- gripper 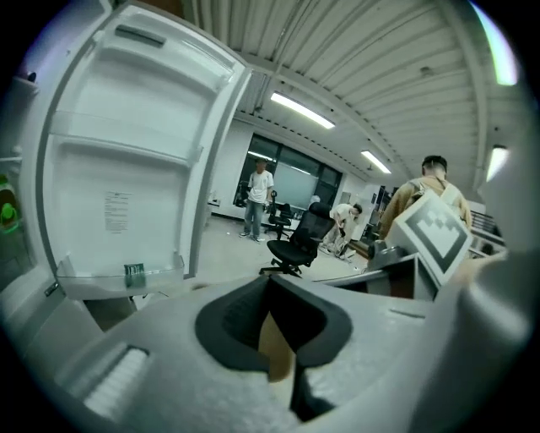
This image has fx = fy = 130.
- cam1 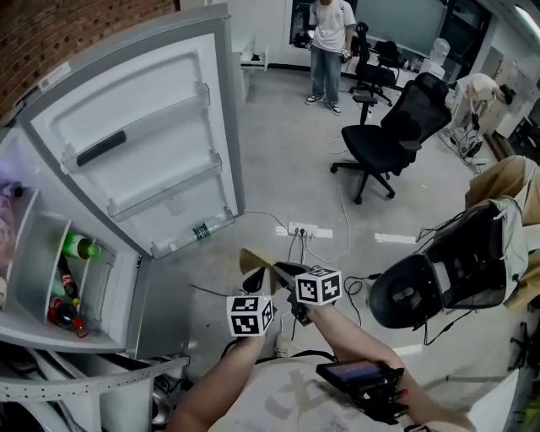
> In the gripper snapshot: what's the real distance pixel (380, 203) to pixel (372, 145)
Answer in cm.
275 centimeters
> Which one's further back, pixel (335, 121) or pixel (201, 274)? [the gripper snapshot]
pixel (335, 121)
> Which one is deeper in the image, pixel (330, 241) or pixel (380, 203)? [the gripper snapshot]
pixel (380, 203)
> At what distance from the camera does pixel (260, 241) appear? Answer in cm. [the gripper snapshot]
269 centimeters
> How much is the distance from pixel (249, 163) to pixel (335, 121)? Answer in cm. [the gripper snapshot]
238 centimeters
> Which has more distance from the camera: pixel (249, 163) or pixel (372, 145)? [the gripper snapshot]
pixel (249, 163)
